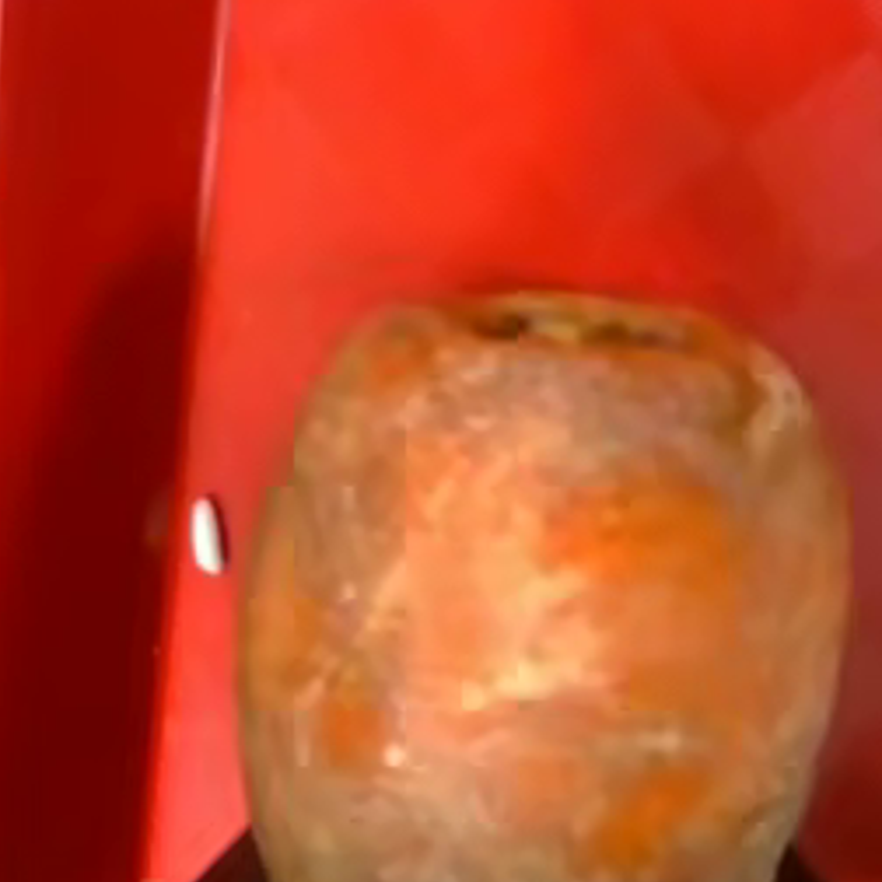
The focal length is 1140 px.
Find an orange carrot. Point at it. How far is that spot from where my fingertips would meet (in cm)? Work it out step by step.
Where the fingertips would meet: pixel (507, 850), depth ≈ 9.5 cm
Orange carrot: pixel (537, 673), depth ≈ 6.1 cm
Forward = object depth - fingertip depth = 6.1 - 9.5 = -3.4 cm
Right of the fingertips ≈ 0.2 cm
Down from the fingertips ≈ -2.2 cm
Total distance = sqrt(forward^2 + right^2 + down^2) = sqrt((-3.4)^2 + 0.2^2 + (-2.2)^2) = 4.1 cm
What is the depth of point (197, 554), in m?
0.092
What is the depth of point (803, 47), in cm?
8.7
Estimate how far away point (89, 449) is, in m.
0.082
